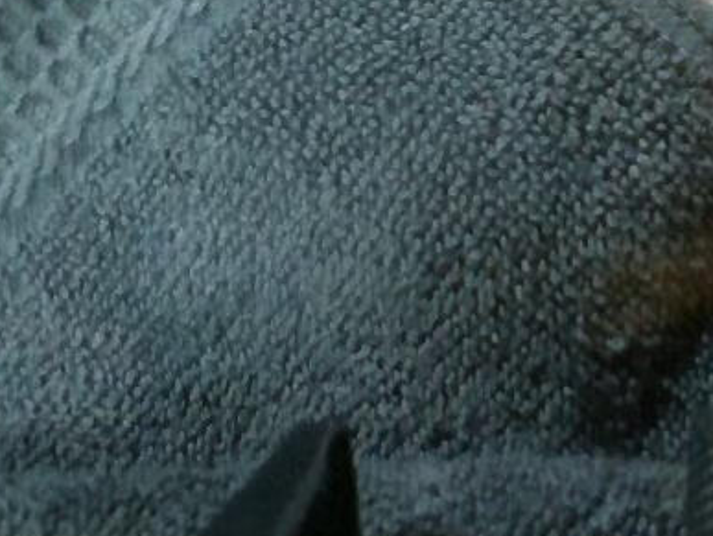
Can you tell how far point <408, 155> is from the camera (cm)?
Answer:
15 centimeters
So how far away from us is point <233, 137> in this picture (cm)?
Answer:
15 centimeters
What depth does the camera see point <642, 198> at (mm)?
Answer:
141 millimeters
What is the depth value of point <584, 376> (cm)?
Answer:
13 centimeters
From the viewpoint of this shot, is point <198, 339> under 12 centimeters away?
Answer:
no
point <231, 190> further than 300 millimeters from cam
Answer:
no
